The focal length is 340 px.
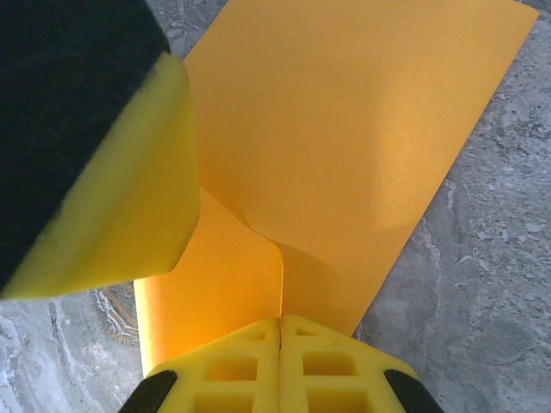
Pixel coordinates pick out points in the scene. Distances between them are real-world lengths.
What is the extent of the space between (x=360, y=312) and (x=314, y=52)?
3.43 inches

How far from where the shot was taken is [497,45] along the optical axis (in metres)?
0.11

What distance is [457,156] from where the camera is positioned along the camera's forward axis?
0.334ft

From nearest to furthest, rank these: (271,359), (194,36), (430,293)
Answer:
(271,359), (430,293), (194,36)

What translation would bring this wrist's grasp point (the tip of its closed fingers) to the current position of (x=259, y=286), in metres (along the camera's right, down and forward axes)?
(-0.006, -0.012, 0.006)

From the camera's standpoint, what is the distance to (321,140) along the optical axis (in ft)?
0.36

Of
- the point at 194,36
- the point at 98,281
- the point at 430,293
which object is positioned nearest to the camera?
the point at 98,281

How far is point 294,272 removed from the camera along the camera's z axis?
0.10 meters

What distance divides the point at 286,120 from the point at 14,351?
4.55 inches

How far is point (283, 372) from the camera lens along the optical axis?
63 mm

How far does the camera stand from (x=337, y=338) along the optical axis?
76 millimetres

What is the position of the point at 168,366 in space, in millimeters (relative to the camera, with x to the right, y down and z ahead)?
(-21, 32, 66)

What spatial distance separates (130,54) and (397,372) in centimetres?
6.7

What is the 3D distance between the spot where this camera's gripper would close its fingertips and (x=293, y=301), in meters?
0.01

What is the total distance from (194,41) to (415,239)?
10.5 cm

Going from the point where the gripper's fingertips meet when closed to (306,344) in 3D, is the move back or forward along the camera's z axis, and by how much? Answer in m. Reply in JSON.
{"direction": "back", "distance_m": 0.020}

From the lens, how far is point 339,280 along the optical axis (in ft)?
0.32

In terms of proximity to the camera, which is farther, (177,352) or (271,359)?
(177,352)

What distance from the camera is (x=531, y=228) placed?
3.71 inches

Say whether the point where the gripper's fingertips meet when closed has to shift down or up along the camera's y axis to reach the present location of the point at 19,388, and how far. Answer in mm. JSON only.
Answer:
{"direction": "down", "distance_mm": 21}

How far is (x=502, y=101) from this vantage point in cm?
10.4

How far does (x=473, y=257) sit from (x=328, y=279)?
0.135 ft

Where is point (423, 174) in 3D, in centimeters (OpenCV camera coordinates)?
(4.5, -1.0, 10.2)

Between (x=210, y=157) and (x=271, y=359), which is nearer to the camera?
(x=271, y=359)

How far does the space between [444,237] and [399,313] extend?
1.01 inches

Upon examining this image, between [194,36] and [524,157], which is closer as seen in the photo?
[524,157]

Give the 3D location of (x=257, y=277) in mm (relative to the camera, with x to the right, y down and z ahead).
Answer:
(-6, 21, 100)
